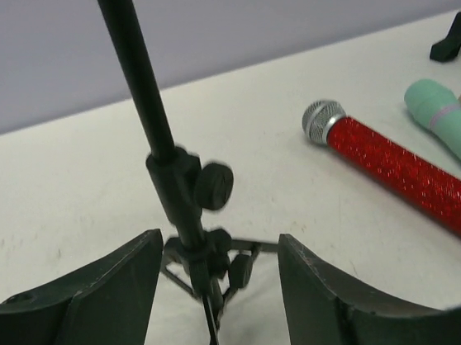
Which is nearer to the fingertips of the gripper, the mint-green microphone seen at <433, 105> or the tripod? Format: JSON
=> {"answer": "tripod"}
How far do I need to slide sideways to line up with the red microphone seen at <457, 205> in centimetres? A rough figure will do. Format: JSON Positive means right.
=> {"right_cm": 20}
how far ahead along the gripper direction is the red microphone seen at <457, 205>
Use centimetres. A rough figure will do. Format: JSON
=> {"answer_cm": 9}
